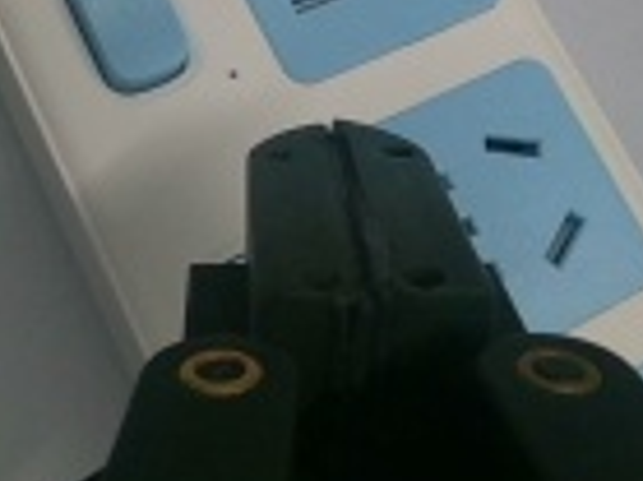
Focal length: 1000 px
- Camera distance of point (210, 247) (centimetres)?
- ~12.2 cm
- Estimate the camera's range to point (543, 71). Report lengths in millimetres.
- ~137 mm
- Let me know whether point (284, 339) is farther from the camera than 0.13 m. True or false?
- False
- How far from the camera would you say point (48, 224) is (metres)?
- ~0.144 m
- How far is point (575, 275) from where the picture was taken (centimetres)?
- ~13.2 cm
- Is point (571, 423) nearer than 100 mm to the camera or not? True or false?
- True
